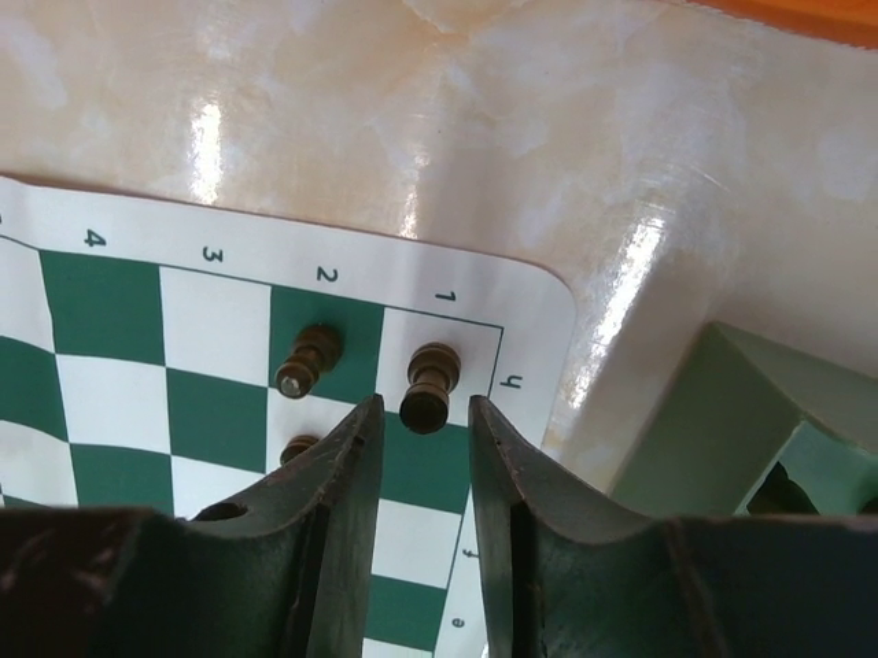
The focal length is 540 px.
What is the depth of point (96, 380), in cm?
18.9
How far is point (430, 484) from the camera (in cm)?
19.1
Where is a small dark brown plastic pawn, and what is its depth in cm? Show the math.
Position in the image: (434, 369)
Opposite edges: (409, 382), (448, 394)
Size in the image = sqrt((448 - 409)^2 + (394 - 382)^2) = 41 px
True size: about 1.2 cm
Distance = focal length * true size / size in the image = 540 * 1.2 / 41 = 15.8 cm
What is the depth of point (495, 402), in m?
0.176
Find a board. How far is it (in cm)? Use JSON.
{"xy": [154, 315], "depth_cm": 17.7}
